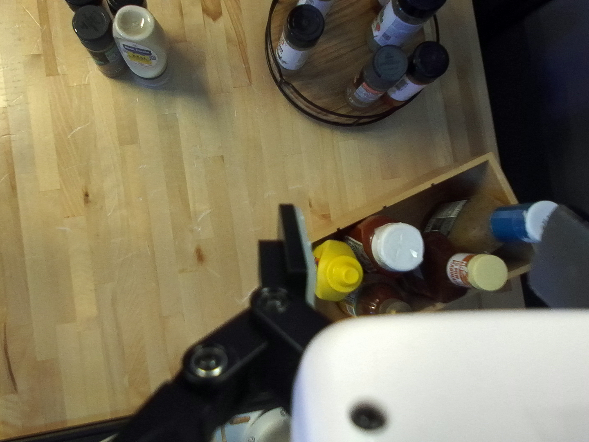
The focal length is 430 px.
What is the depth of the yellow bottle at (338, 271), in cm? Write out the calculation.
True size ≈ 6.8 cm
Edges: (337, 240), (340, 300)
Size in the image = √((340 − 337)² + (300 − 240)²) = 60 px
Depth = focal length × true size ÷ size in the image = 430 × 6.8 ÷ 60 = 48.7 cm
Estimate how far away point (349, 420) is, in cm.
7.2
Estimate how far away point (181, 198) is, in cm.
59.8
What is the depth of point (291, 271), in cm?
12.2
